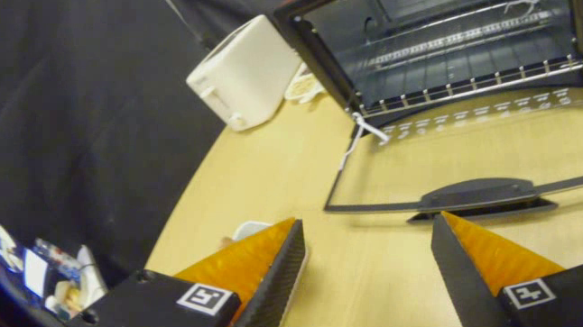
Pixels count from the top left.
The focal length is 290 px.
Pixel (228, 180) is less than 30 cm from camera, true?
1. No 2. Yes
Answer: 1
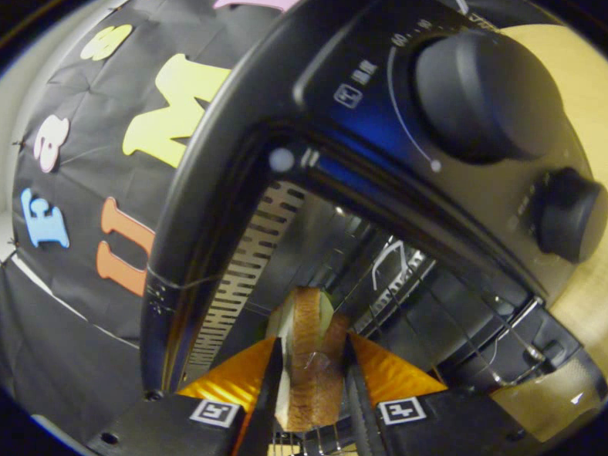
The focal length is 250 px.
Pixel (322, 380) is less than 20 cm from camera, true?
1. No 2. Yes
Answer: 2
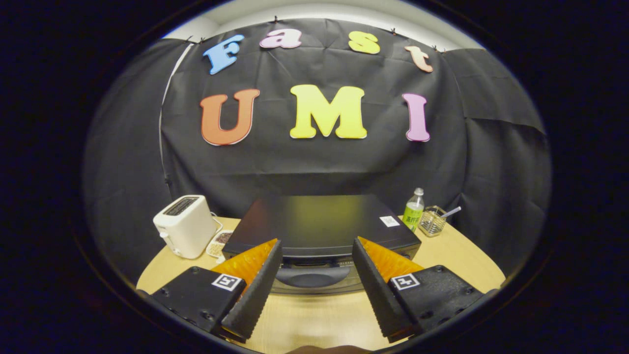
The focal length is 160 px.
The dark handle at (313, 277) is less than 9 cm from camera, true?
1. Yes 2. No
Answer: 2
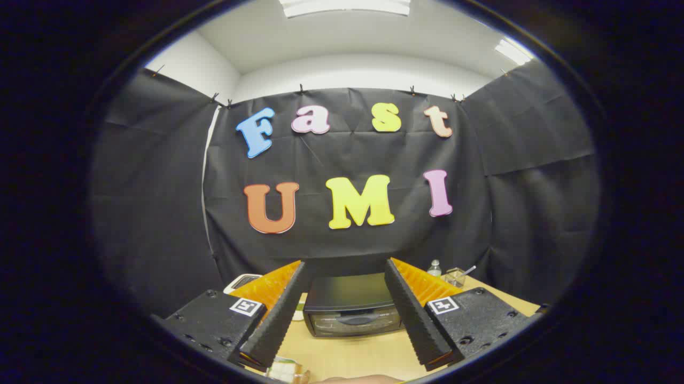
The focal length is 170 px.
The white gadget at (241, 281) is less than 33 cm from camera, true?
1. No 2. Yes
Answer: 1
